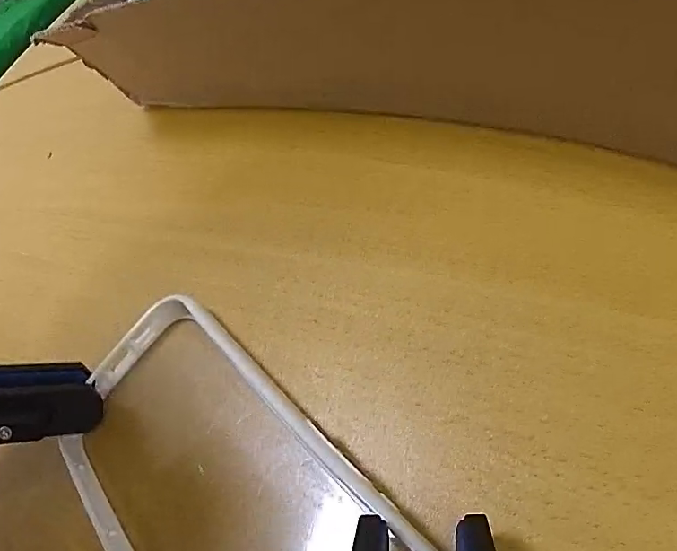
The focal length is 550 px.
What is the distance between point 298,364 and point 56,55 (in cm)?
54.8

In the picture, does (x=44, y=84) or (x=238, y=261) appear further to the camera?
(x=44, y=84)

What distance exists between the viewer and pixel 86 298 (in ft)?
0.760

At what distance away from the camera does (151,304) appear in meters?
0.208

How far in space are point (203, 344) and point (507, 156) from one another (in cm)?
12.3

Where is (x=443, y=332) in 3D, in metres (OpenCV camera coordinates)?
(0.030, 0.016, 0.154)

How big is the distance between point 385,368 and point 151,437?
0.279 feet

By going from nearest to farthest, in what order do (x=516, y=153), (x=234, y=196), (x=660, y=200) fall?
(x=660, y=200)
(x=516, y=153)
(x=234, y=196)

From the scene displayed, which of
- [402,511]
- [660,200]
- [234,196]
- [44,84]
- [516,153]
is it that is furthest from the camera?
[44,84]

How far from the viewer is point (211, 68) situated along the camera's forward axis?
0.771ft

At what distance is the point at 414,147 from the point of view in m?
0.200

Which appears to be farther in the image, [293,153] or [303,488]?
[293,153]

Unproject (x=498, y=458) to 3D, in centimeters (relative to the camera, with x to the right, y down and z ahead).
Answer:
(4.0, 4.5, 12.8)

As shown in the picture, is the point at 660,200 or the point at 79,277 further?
the point at 79,277

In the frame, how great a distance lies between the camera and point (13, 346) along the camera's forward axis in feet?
0.803

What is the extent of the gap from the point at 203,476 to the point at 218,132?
16.4 cm

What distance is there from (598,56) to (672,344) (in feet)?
0.269

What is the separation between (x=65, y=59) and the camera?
491mm

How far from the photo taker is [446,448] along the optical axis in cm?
13.5

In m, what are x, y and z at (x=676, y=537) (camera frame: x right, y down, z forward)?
(0.078, 0.059, 0.099)

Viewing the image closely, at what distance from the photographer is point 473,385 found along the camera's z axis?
142mm

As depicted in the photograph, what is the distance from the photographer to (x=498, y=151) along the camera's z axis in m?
0.186

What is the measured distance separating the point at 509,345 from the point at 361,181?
0.086m
